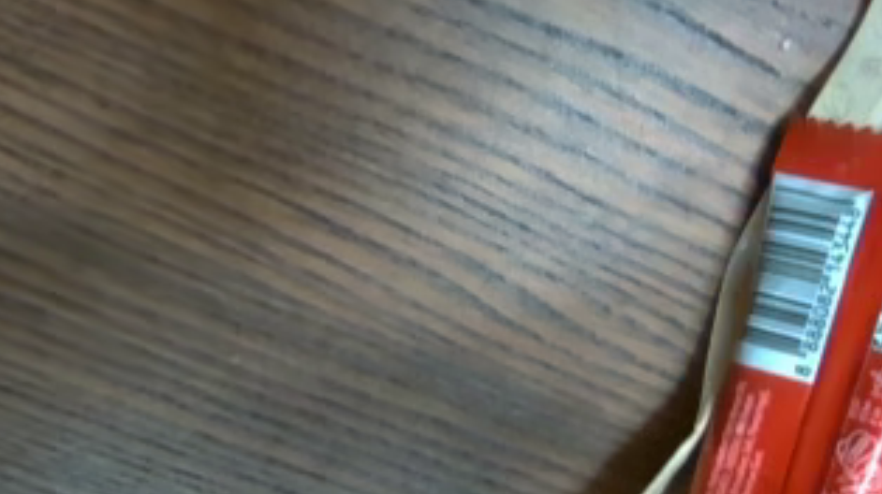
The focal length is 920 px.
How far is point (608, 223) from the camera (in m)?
0.16
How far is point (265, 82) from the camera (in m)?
0.15
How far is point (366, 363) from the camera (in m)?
0.17
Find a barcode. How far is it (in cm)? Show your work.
Position in the image: (813, 209)
Edge pixels: (776, 371), (823, 183)
Size in the image = sqrt((823 - 776)**2 + (371 - 183)**2) = 194 px
True size ~ 3.2 cm
Distance from the camera = focal length * true size / size in the image = 920 * 3.2 / 194 = 15.2 cm
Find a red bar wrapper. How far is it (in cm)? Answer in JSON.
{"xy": [880, 203], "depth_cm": 14.5}
